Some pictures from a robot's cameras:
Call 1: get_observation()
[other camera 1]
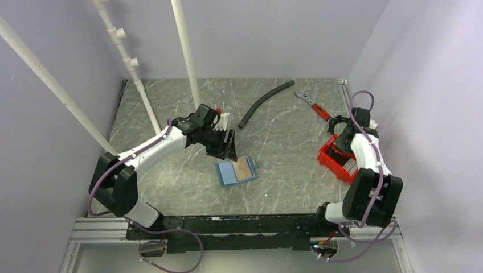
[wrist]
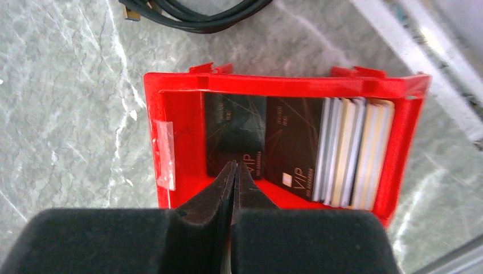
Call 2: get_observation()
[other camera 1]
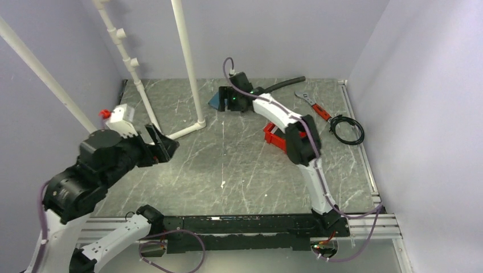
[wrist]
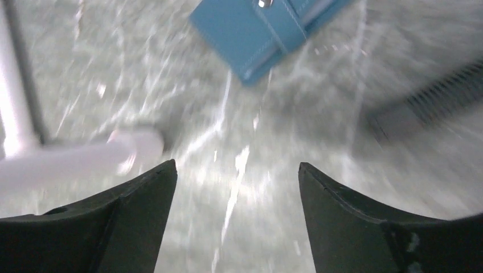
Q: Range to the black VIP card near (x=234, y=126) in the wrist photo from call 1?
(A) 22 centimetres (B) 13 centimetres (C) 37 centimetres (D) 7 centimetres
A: A
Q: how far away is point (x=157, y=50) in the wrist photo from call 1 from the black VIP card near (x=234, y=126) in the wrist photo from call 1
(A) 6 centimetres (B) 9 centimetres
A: B
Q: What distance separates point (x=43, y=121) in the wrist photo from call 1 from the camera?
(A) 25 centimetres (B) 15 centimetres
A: A
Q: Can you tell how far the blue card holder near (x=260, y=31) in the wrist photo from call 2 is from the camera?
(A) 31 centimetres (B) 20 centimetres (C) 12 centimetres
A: B
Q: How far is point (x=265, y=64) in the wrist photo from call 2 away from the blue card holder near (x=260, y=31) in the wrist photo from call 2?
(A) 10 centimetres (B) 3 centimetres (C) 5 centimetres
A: B
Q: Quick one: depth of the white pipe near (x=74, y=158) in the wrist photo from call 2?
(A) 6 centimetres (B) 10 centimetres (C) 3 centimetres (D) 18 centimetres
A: D
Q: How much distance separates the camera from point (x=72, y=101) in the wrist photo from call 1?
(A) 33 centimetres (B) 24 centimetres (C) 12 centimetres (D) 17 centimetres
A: B
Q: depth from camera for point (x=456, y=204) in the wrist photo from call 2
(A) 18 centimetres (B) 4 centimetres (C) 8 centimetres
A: A
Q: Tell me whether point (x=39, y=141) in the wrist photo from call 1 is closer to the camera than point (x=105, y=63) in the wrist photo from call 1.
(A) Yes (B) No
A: B
